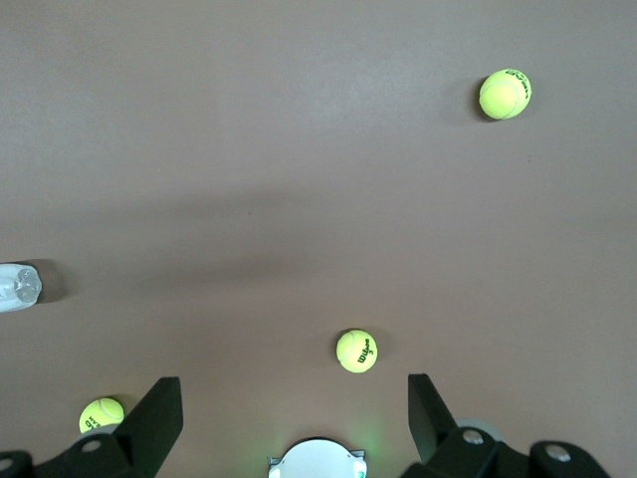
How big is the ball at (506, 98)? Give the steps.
True size ≈ 6.4 cm
Edge pixels: (498, 72), (512, 116)
Apparent size = √((512 - 498)² + (116 - 72)²) = 46 px
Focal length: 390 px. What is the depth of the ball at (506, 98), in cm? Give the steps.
Depth = focal length × true size / apparent size = 390 × 6.4 / 46 = 54.3 cm
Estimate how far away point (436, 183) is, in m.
0.606
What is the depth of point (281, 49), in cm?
54.7
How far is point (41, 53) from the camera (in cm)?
54.2
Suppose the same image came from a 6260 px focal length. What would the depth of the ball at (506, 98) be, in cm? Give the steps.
Depth = focal length × true size / apparent size = 6260 × 6.4 / 46 = 871.0 cm
